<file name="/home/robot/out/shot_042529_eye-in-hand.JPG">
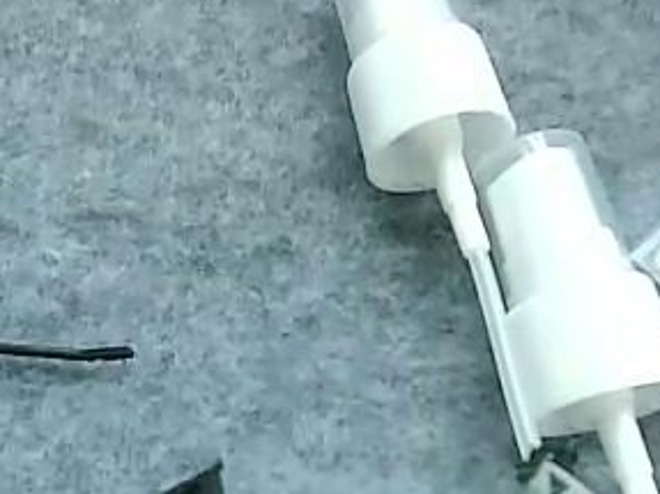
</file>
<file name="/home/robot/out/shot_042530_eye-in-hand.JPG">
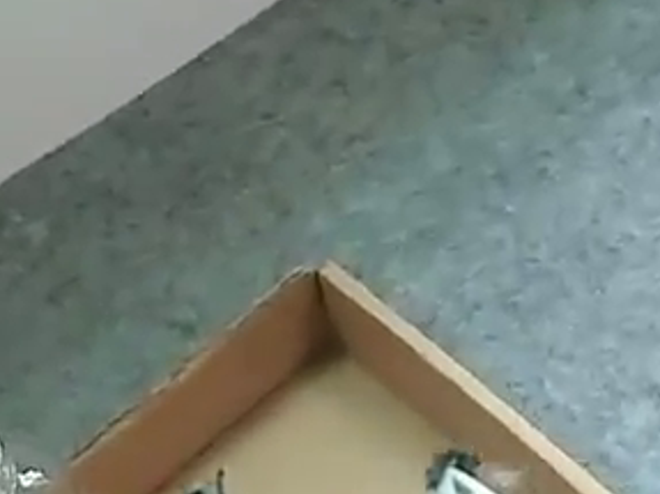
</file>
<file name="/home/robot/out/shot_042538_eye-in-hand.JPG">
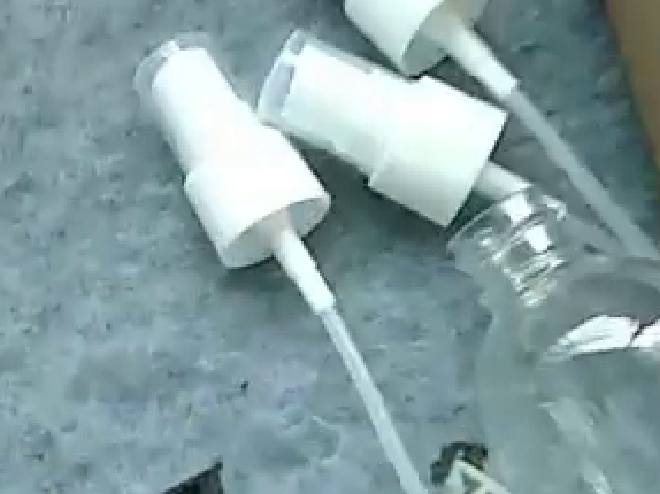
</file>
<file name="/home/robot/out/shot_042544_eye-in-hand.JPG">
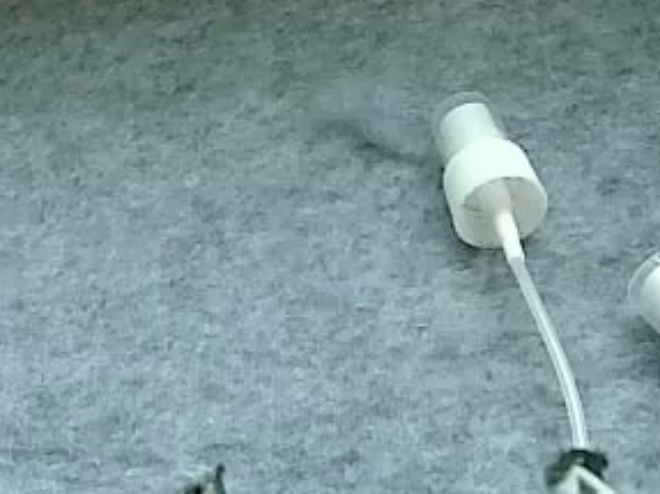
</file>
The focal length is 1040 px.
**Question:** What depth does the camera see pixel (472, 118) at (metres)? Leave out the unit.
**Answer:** 0.278

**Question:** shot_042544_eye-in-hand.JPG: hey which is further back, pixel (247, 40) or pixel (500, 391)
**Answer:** pixel (247, 40)

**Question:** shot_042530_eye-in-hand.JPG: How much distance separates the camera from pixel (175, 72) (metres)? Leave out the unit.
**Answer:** 0.482

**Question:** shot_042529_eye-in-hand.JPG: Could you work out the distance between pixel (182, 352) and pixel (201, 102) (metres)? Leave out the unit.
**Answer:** 0.045

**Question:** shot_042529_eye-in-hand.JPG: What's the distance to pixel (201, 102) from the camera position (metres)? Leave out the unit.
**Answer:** 0.182

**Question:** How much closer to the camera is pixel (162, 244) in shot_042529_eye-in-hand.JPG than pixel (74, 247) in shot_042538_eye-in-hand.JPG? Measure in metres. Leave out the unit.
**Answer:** 0.036

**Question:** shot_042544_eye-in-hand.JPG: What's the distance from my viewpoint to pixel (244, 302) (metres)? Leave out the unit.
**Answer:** 0.270

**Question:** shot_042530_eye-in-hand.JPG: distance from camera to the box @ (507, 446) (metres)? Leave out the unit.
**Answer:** 0.312

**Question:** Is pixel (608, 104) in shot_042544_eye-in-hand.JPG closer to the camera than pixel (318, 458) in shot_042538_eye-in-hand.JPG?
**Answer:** no

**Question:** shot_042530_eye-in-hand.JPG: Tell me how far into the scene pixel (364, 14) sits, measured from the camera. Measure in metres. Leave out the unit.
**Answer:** 0.479

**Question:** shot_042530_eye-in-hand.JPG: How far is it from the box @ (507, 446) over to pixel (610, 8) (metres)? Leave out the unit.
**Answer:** 0.218

